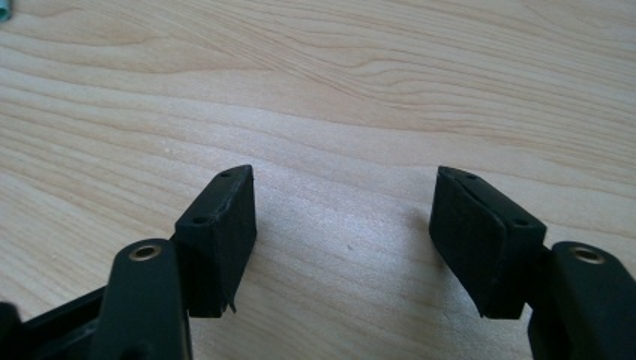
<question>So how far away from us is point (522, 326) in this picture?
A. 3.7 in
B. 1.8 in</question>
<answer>A</answer>
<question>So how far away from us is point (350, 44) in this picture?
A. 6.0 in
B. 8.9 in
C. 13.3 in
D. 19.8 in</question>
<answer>A</answer>
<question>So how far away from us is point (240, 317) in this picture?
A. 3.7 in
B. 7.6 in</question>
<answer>A</answer>
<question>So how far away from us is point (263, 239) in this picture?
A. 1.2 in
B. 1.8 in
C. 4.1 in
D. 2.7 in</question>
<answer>C</answer>
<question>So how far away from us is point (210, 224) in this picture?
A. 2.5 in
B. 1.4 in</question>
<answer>A</answer>
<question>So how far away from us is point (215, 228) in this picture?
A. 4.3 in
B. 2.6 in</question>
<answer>B</answer>
